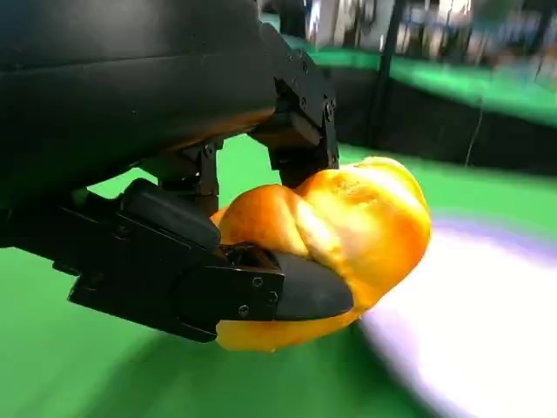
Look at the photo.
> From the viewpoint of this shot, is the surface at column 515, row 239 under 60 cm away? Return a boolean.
true
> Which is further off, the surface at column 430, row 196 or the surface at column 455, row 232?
surface at column 430, row 196
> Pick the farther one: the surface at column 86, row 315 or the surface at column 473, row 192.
surface at column 473, row 192
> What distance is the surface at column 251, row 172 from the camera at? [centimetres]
39.8
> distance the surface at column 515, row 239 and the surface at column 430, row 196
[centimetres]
10.3
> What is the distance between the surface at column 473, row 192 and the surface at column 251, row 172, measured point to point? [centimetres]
25.9
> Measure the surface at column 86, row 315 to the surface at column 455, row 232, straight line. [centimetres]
27.9
